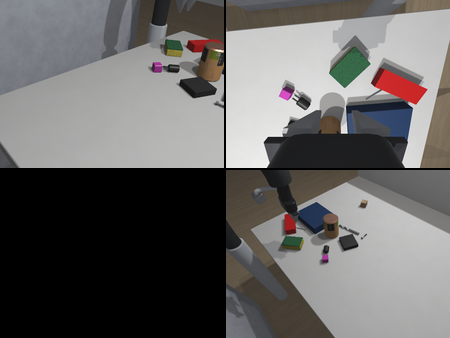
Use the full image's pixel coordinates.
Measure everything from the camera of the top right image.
**Question:** how much up/down does the arm need to go, in the end effector's frame, to face the box seen at column 385, row 116 straight on
Give it in cm. Number only. Count up as positive.
**Answer:** -10.2

**Question:** how much up/down does the arm need to go, in the end effector's frame, to face the sponge seen at column 349, row 67 straight on
Give it in cm. Number only. Positive means up.
**Answer:** 3.6

**Question:** How far is the box seen at column 385, row 116 laterally from where the fingertips are? Give it in cm. Number only. Count right as positive.
**Answer:** 13.9

**Question:** Robot, how far are your fingertips from the charger? Give it in cm. Number only.
**Answer:** 19.0

